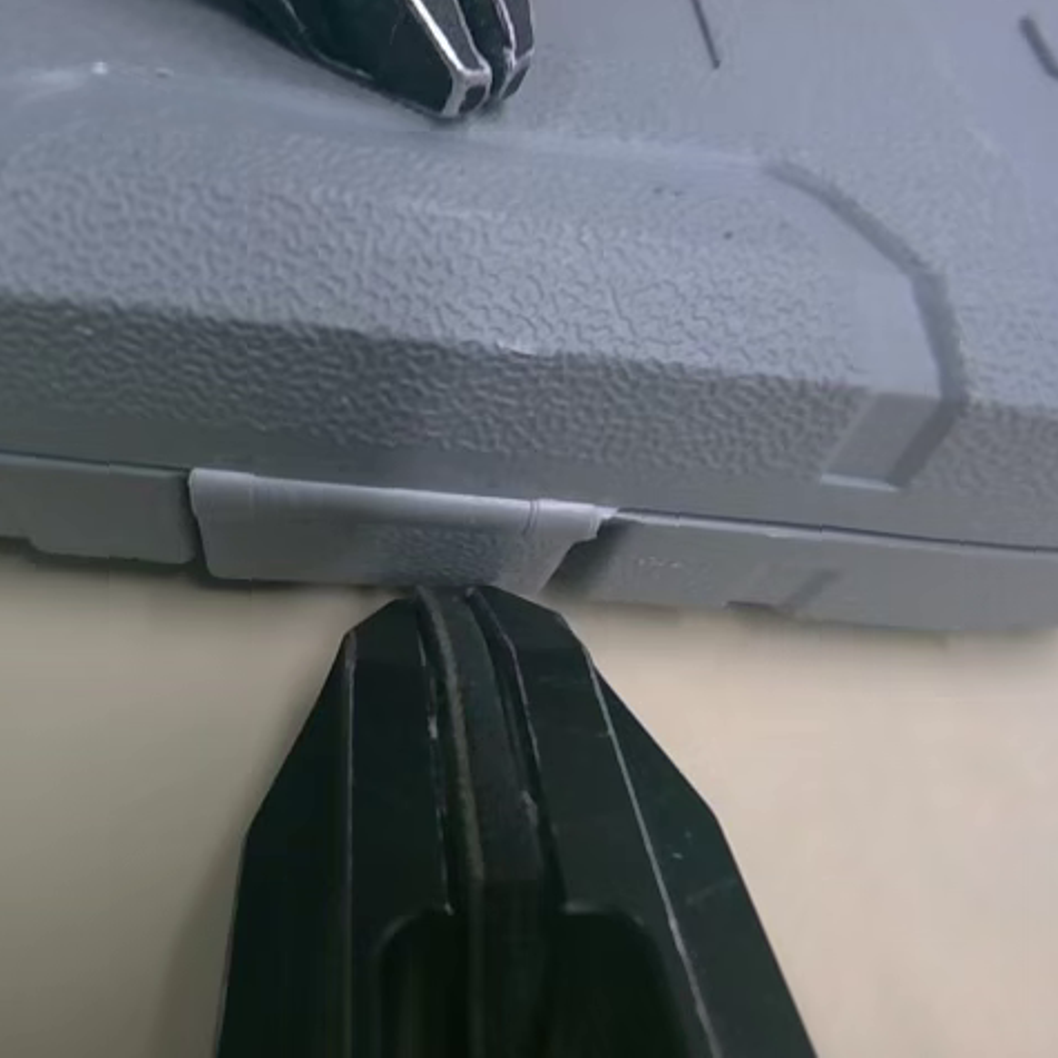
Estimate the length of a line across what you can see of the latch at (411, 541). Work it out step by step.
Physical size ≈ 3.6 cm
Edge pixels: (197, 522), (565, 555)
Size in pixels = sqrt((565 - 197)^2 + (555 - 522)^2) = 369 px
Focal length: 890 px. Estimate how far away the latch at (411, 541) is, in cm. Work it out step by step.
Depth = focal length * physical size / size in pixels = 890 * 3.6 / 369 = 8.7 cm
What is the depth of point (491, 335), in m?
0.07
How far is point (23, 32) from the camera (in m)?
0.08
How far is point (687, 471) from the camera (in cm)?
7.9
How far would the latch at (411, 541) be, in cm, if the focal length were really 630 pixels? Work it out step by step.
Depth = focal length * physical size / size in pixels = 630 * 3.6 / 369 = 6.1 cm
